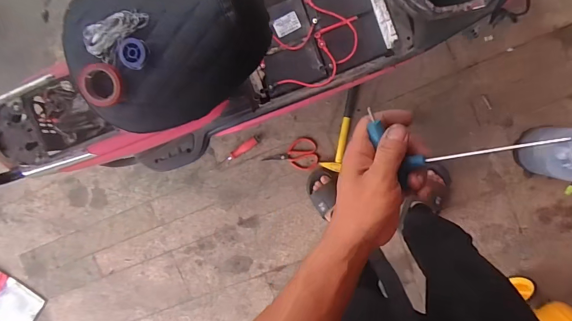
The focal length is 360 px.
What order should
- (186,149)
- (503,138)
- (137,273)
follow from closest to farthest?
(186,149) < (503,138) < (137,273)

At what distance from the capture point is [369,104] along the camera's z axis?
3.845 ft

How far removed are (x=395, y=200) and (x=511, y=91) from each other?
1.022 m

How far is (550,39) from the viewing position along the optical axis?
1.065m

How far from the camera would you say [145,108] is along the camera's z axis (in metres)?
0.517

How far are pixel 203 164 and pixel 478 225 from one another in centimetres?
93.6

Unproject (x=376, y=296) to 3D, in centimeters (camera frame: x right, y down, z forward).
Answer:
(14.1, 21.1, 55.3)

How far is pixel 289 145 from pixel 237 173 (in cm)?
21.0

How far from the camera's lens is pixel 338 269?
1.046 ft

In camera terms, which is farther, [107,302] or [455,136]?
[107,302]

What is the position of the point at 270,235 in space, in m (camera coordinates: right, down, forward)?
(-0.055, 0.264, 1.243)

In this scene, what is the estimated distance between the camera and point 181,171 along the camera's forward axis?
48.48 inches

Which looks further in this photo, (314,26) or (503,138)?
(503,138)

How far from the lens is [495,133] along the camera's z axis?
1.119 m

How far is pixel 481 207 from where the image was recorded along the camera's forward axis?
115.5cm

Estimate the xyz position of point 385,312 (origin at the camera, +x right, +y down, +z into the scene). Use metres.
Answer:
(0.148, 0.227, 0.531)

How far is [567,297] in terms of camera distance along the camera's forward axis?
3.653 ft

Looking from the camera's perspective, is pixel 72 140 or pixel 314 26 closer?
pixel 72 140

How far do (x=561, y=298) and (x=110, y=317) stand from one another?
5.070 feet

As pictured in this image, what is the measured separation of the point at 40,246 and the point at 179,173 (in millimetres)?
627

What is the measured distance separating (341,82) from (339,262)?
628 millimetres

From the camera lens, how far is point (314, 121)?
1.200m

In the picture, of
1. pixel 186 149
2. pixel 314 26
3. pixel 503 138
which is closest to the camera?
pixel 314 26
